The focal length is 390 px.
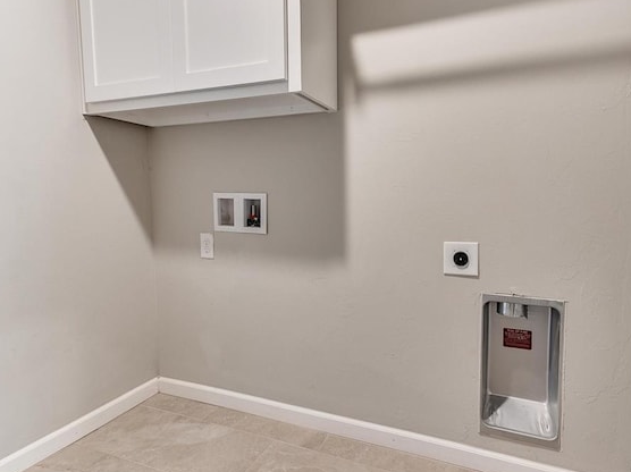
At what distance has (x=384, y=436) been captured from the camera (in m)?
1.62

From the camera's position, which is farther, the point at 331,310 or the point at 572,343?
the point at 331,310

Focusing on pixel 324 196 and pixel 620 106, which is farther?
pixel 324 196

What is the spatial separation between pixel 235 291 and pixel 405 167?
0.97 metres

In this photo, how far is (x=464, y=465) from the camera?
1.50 m

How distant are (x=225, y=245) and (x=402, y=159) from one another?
3.00ft

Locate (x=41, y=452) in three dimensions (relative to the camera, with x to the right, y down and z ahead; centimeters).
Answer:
(-106, 84, 156)

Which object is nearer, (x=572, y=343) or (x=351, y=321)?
(x=572, y=343)

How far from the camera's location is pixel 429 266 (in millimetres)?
1493

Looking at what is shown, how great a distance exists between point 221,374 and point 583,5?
2051mm

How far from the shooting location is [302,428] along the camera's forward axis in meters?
1.75

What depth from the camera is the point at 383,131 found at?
1.51 m

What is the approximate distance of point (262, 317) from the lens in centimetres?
182

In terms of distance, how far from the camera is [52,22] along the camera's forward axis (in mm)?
1501

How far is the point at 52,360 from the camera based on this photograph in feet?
5.26

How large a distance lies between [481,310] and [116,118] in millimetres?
1734

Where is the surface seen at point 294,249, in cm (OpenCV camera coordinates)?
(-9, 6, 172)

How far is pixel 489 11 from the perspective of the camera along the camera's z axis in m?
1.32

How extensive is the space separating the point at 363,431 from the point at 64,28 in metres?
2.03

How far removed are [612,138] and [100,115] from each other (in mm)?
1918

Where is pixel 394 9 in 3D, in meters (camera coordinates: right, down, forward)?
(0.30, -0.85, 1.44)
